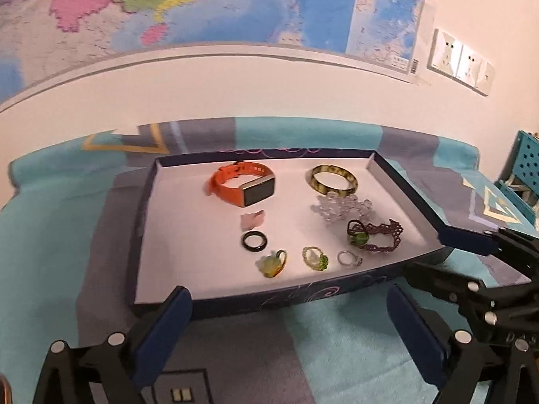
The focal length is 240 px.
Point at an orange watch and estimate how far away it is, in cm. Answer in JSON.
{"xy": [243, 188], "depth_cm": 23.0}
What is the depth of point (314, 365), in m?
0.143
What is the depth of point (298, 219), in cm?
24.4
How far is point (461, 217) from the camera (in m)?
0.292
